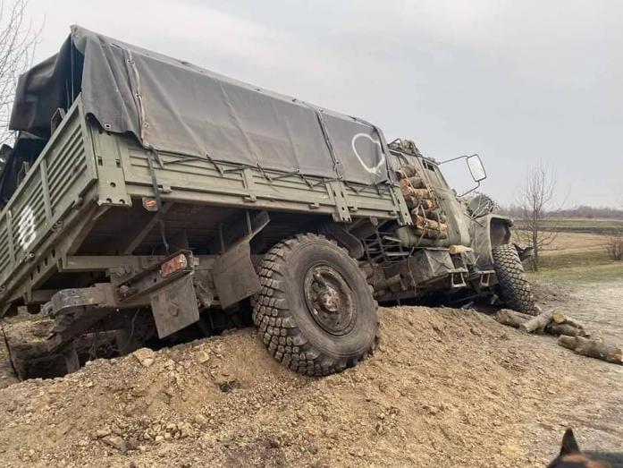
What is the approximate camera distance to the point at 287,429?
3170 mm

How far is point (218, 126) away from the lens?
4.18 metres

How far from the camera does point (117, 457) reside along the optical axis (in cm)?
284

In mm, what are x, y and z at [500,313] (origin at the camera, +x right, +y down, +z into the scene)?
(2851, 1197, 7327)

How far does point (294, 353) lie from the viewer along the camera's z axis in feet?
13.0

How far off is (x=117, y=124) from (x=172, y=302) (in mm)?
1389

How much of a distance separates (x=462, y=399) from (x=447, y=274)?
2.90 m

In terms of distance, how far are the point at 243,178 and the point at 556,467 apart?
121 inches

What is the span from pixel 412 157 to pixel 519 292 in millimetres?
2959

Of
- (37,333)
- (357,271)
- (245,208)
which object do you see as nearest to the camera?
(245,208)

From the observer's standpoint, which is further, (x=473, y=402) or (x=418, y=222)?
(x=418, y=222)

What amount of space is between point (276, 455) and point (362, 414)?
78 centimetres

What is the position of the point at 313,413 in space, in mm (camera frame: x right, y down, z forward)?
(13, 1240, 3361)

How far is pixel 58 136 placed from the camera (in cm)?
368

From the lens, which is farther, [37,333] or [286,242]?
[37,333]

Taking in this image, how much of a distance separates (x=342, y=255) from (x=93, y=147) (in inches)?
99.9

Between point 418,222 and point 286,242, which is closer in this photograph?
point 286,242

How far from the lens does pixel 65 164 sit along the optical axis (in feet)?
11.7

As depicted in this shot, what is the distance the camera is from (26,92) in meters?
3.95

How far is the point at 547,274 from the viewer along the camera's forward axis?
17288 millimetres

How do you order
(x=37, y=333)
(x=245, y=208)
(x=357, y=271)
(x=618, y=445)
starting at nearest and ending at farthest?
(x=618, y=445), (x=245, y=208), (x=357, y=271), (x=37, y=333)

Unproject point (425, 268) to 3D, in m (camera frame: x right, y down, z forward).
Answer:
(1.48, 0.44, 6.35)

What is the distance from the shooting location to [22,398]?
3.33 m
